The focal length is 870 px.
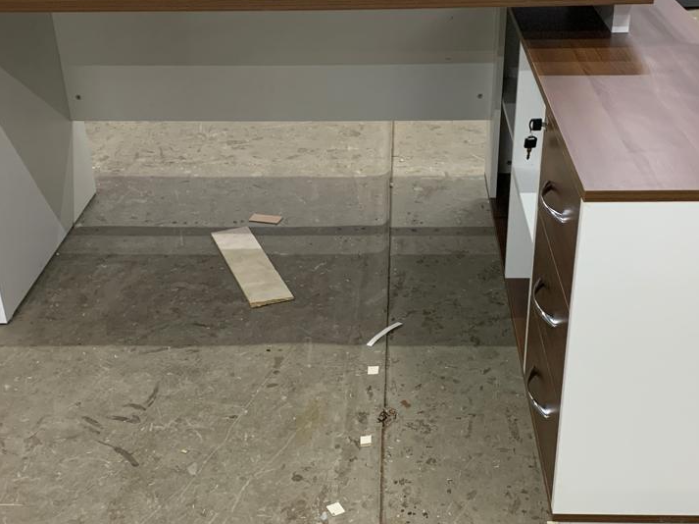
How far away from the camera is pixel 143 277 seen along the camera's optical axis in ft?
8.18

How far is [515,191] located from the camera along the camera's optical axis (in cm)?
212

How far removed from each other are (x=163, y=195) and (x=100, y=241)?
1.12 feet

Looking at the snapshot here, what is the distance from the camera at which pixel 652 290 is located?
4.38 ft

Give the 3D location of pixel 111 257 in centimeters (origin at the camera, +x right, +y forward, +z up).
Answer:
(-70, 260, 1)

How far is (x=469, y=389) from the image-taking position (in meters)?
2.01

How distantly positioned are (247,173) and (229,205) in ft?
0.86

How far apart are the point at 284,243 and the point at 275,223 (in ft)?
0.47

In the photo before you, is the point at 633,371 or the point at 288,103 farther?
the point at 288,103

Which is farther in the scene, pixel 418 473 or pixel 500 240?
pixel 500 240

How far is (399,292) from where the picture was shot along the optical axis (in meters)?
2.39

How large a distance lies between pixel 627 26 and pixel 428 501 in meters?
1.13

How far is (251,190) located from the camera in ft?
9.75

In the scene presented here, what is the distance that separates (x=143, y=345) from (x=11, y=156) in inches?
24.8

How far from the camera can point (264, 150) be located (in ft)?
10.7

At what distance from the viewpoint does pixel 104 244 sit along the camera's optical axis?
267cm

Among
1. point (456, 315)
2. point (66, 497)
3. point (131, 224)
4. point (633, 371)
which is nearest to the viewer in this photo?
point (633, 371)

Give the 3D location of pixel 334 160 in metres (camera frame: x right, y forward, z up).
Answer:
(-0.05, 3.18, 0.37)

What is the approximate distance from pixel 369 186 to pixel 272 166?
399 mm

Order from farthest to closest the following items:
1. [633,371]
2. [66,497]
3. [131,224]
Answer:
[131,224]
[66,497]
[633,371]

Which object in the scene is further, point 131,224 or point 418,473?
point 131,224

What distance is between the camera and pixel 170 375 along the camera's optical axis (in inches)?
82.4

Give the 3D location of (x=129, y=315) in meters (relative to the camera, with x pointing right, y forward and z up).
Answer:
(-0.58, 2.32, -0.14)
